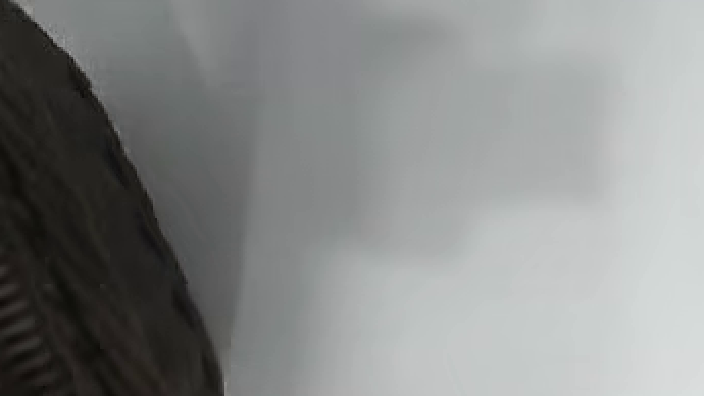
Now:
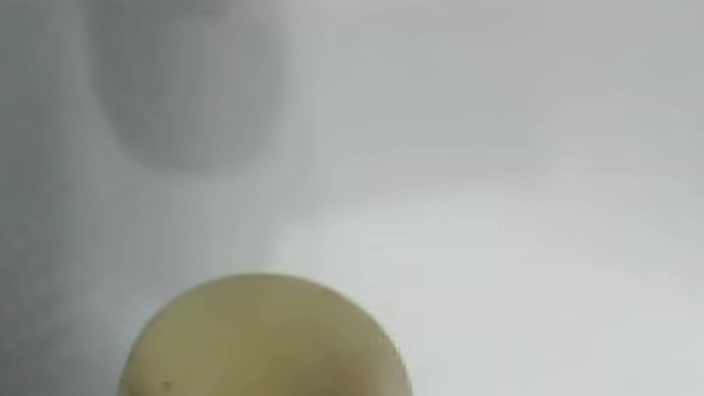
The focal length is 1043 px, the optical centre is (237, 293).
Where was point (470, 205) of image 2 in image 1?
out of view
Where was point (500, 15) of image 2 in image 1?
out of view
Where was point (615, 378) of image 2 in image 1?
out of view
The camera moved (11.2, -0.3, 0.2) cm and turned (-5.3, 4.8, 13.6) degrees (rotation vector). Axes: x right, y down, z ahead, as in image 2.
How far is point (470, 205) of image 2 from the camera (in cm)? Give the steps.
In image 1: out of view, so can't triangulate
Depth ≈ 23.7 cm
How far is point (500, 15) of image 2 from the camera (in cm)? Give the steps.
In image 1: out of view, so can't triangulate
Depth ≈ 22.7 cm
